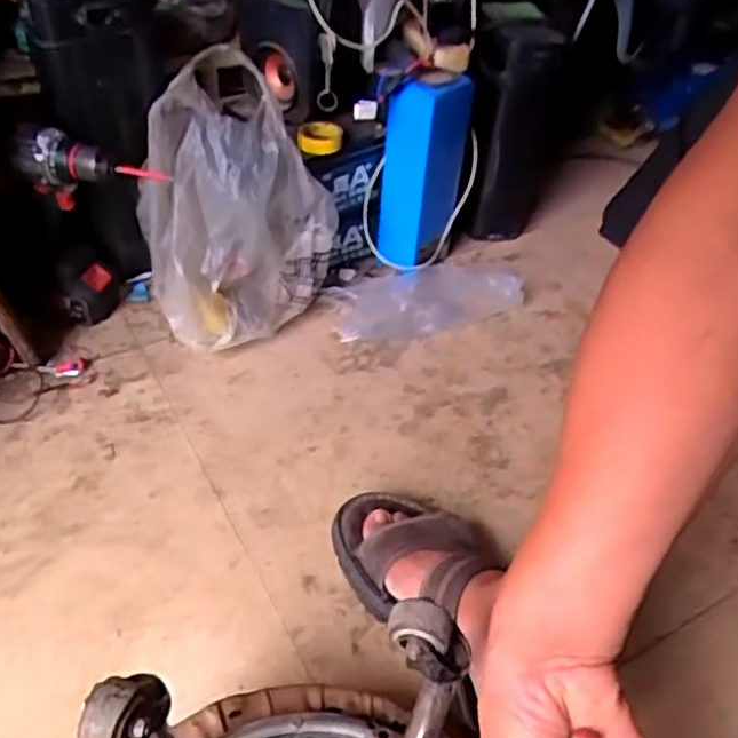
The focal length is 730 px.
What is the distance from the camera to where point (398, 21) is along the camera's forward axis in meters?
1.03

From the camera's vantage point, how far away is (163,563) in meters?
0.71

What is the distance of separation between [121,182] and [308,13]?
13.89 inches

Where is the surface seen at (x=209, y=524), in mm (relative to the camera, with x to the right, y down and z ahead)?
(-161, 158, 743)

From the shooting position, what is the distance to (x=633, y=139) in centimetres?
147.3

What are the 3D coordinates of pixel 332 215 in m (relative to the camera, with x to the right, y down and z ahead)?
(-0.047, -0.199, 0.951)

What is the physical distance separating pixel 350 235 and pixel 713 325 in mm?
779

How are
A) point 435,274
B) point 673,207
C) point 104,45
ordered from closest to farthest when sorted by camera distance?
point 673,207
point 104,45
point 435,274

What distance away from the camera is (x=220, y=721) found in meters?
0.53

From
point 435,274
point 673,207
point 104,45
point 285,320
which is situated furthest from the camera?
point 435,274

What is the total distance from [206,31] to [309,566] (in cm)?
74.7

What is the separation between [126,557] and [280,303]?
37.0 centimetres

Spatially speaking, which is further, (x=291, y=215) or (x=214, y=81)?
(x=214, y=81)

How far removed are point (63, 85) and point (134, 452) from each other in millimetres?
434

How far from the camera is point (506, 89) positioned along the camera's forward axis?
3.442 feet

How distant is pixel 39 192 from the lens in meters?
0.84

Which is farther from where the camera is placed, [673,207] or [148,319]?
[148,319]

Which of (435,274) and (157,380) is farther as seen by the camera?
(435,274)

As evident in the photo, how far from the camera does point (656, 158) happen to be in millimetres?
519

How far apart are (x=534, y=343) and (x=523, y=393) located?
103 millimetres

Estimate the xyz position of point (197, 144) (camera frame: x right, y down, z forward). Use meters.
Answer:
(-0.195, -0.255, 0.835)

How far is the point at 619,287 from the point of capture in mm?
360

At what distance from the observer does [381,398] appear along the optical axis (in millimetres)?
896
